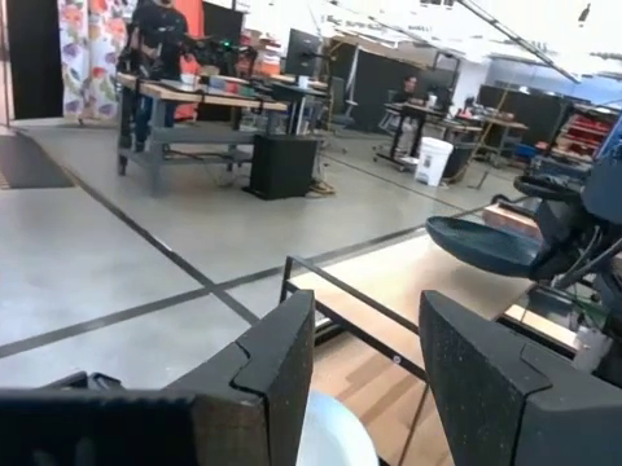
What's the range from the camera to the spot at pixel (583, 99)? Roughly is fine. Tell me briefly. Close to 4.6 metres.
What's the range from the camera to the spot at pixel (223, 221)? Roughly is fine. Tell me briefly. Close to 3.2 metres.
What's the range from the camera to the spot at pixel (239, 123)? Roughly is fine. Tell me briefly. Close to 4.0 metres.
